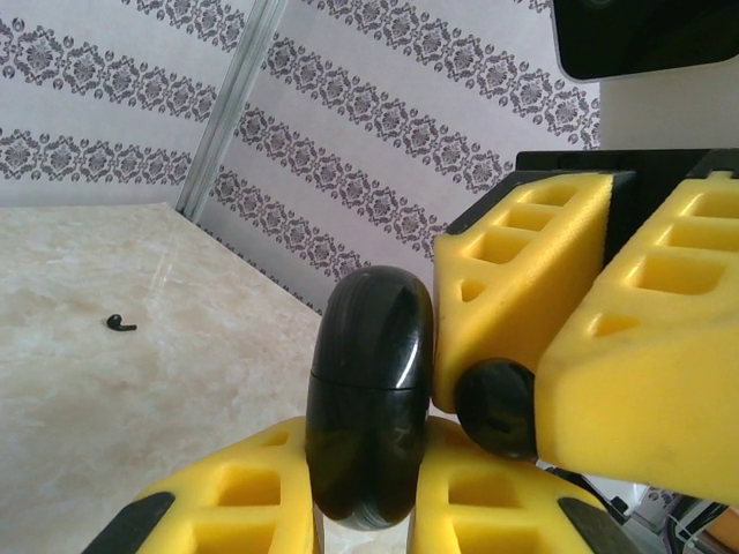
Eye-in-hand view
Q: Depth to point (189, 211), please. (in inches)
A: Estimated at 36.6 in.
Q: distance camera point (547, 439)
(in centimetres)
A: That's 6.1 cm.
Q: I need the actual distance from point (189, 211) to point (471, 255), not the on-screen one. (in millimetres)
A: approx 927 mm
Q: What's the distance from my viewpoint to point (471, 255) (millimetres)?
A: Roughly 93 mm from the viewpoint.
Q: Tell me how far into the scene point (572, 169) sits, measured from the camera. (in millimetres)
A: Depth: 125 mm.
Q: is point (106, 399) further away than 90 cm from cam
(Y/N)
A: N
